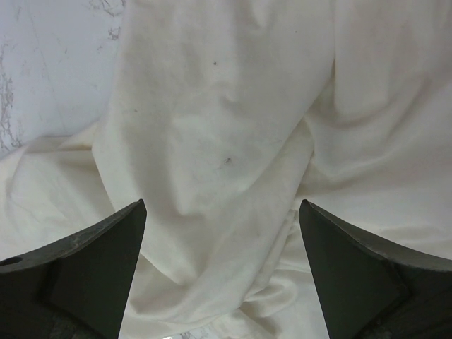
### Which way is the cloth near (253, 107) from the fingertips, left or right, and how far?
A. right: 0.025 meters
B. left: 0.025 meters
A

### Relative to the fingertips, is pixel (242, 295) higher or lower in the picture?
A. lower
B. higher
A

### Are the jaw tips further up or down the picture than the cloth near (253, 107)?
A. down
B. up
A

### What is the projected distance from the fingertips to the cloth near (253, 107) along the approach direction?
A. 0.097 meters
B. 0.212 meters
A

